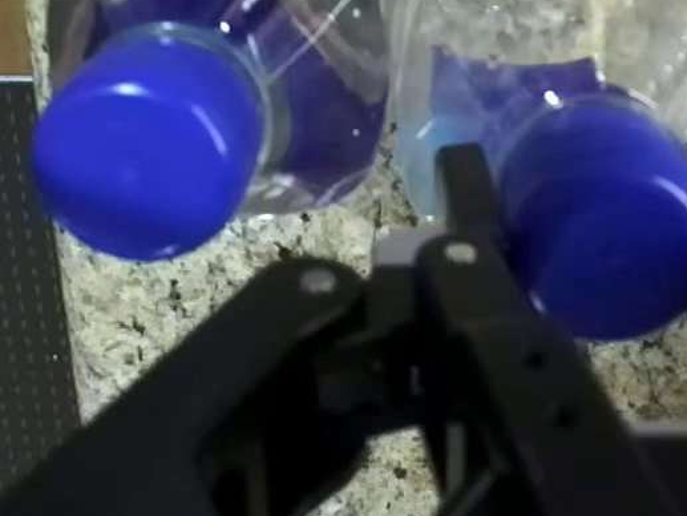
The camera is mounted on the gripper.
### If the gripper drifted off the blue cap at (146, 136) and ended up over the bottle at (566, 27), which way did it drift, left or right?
Right

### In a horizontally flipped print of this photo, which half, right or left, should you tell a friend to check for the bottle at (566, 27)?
Left

